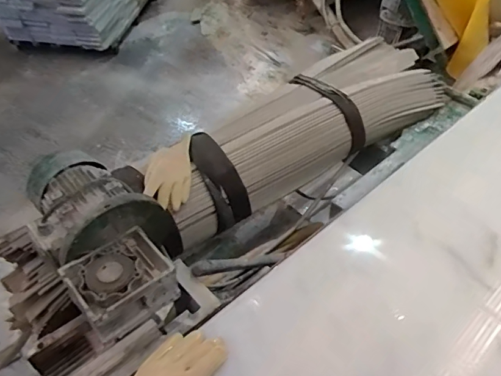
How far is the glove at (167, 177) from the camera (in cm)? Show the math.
Edge pixels: (177, 143), (173, 212)
Physical size ≈ 16.6 cm
Size in pixels = √((177 − 173)² + (212 − 143)²) = 69 px
Focal length ≈ 420 px
Distance from the camera = focal length × physical size ÷ size in pixels = 420 × 16.6 ÷ 69 = 101.0 cm
